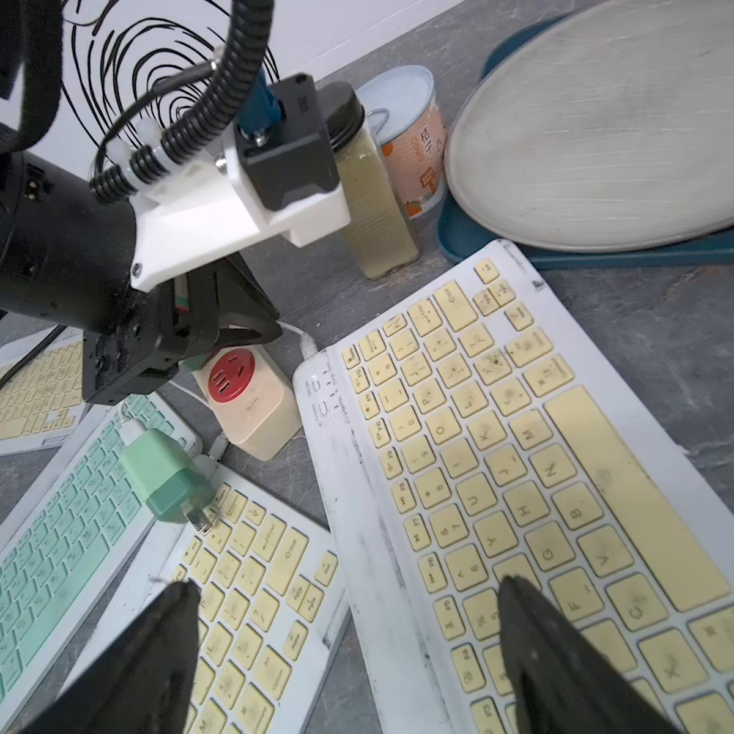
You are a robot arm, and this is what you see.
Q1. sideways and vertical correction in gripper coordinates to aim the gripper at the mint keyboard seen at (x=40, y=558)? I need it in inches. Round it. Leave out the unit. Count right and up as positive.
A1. -9, -7

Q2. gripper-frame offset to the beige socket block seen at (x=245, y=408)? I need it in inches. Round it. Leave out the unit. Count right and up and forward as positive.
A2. -3, -2, +6

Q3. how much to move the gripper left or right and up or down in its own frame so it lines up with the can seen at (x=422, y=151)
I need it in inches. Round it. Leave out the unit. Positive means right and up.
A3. +2, +3

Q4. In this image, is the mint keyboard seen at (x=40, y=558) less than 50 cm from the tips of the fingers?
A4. yep

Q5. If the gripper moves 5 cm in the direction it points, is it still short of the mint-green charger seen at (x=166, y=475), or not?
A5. yep

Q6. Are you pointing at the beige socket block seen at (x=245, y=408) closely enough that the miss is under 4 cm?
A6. nope

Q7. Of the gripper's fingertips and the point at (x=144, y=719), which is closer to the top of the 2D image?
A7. the gripper's fingertips

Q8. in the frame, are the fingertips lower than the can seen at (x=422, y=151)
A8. yep

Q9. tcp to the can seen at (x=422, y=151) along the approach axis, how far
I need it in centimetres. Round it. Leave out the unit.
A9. 24

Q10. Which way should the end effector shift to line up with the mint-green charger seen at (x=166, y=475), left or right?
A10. left

